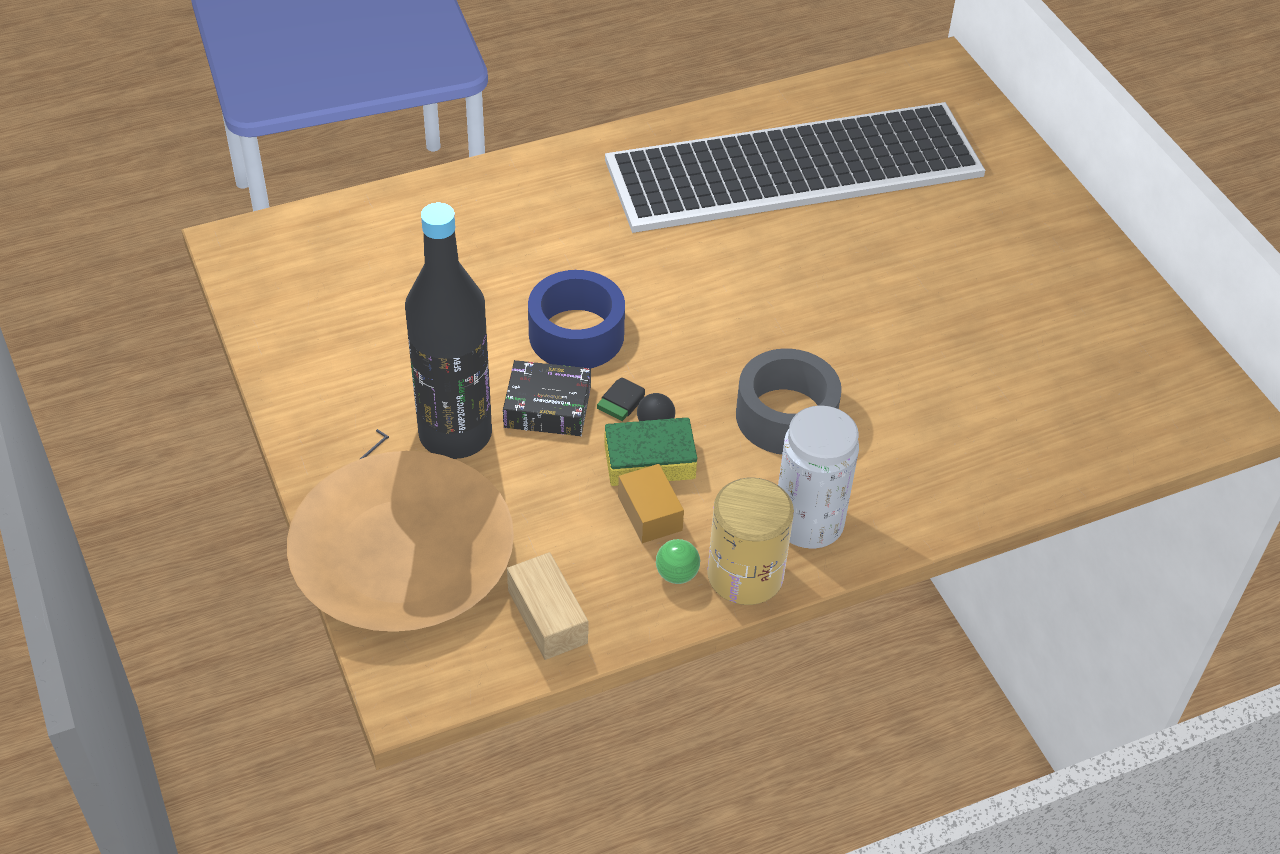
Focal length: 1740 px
Going by depth from the camera, is the spot at (x=277, y=528) the nearer one relative to the can at pixel (x=749, y=540)? Return JSON. -> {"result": false}
How far apart, point to point, are the block at pixel (x=547, y=605) and the ball at pixel (x=655, y=407)? In cm, please. Return JSON. -> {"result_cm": 27}
At what distance from the camera does the ball at pixel (x=655, y=407) appear? In cm, please. Return JSON. -> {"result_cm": 177}
Find the distance between the block at pixel (x=547, y=605) and the camera. In cm, please. Return JSON. -> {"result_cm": 161}
Less than 80 centimeters from the camera: is that where the spot at (x=620, y=299) is? Return JSON. -> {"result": false}
